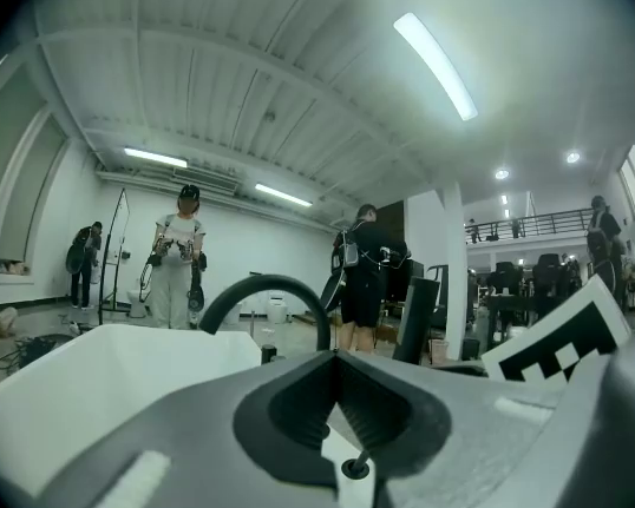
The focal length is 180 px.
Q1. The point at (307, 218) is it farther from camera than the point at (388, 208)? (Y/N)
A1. Y

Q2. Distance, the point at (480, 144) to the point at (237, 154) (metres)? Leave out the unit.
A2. 3.72

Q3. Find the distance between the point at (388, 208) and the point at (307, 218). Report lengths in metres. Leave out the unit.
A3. 2.17

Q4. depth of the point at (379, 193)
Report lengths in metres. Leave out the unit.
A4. 3.43

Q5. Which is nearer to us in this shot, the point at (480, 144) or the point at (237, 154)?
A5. point at (480, 144)

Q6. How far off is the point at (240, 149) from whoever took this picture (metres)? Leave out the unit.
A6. 2.64

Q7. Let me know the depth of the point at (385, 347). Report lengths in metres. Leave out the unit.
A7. 2.50

